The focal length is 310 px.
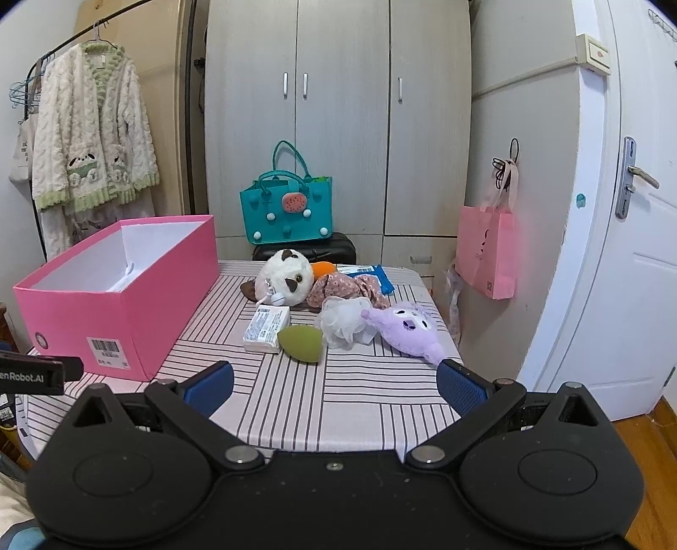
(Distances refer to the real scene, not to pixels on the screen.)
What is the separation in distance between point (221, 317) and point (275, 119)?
0.930 meters

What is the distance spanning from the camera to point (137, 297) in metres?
0.273

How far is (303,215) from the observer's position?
1045mm

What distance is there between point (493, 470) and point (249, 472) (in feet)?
0.153

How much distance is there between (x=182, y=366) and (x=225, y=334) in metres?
0.077

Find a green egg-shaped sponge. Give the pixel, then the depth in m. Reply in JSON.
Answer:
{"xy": [303, 343], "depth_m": 0.335}

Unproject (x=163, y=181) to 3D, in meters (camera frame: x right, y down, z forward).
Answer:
(-0.761, -0.499, 1.207)

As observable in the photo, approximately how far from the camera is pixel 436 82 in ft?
3.282

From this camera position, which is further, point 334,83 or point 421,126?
point 421,126

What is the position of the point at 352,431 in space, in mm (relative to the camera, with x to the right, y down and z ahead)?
(16, 122, 260)

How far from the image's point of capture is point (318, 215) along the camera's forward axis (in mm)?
1053

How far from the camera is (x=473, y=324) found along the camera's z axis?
118.9 cm

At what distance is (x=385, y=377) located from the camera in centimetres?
32.8

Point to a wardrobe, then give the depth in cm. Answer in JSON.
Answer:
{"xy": [339, 106], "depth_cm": 103.8}

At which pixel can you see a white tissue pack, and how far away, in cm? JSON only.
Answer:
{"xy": [267, 328], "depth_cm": 36.5}

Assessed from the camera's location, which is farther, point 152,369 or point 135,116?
point 135,116

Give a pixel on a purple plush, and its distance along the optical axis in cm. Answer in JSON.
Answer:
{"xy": [408, 330], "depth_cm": 34.8}

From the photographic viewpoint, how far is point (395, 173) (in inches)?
46.11

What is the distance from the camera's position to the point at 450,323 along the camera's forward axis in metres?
1.289

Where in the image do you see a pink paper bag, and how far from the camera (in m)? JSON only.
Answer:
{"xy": [487, 250], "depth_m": 0.917}

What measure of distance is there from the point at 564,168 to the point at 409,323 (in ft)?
2.124

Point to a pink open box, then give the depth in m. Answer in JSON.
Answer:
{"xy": [106, 305], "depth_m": 0.244}

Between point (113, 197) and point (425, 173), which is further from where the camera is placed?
point (425, 173)
